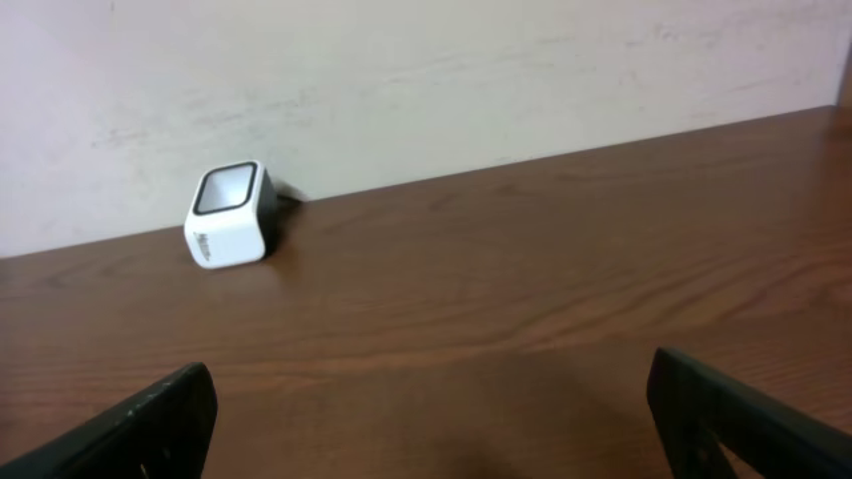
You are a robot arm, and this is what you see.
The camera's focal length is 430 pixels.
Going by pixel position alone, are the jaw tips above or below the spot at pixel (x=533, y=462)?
above
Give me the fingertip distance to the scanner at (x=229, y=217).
around 442 millimeters
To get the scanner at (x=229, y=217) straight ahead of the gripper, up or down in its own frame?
down
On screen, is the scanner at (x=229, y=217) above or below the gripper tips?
above
